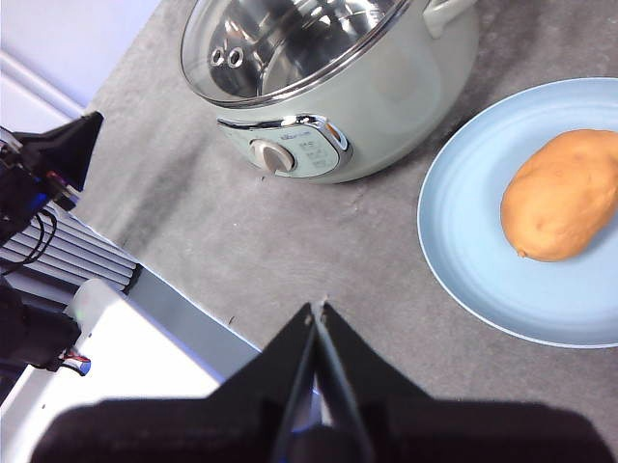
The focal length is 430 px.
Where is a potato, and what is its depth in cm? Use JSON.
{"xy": [561, 198], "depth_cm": 26.5}
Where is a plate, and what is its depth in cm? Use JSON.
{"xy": [561, 304], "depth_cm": 28.7}
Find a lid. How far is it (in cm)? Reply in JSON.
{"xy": [252, 52], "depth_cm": 44.3}
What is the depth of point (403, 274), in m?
0.354
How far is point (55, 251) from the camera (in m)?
1.433
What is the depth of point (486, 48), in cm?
40.7
